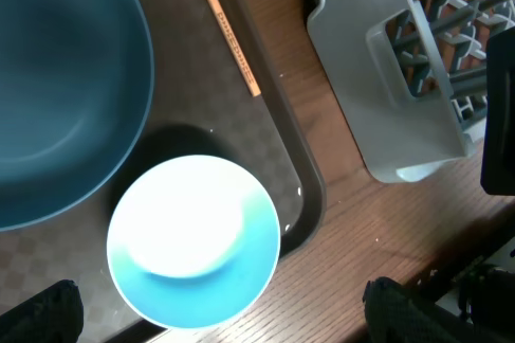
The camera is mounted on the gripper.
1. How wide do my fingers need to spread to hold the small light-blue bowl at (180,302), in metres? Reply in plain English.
For the small light-blue bowl at (180,302), the width is 0.120 m.
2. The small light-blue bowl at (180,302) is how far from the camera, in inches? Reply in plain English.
In this image, the depth of the small light-blue bowl at (180,302) is roughly 10.1 in.
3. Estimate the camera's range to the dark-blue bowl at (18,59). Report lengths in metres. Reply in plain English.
From the viewpoint of this photo, the dark-blue bowl at (18,59) is 0.241 m away.
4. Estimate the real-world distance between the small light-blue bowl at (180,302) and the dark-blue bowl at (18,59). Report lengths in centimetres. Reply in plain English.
Measured point to point, the small light-blue bowl at (180,302) and the dark-blue bowl at (18,59) are 21.0 cm apart.
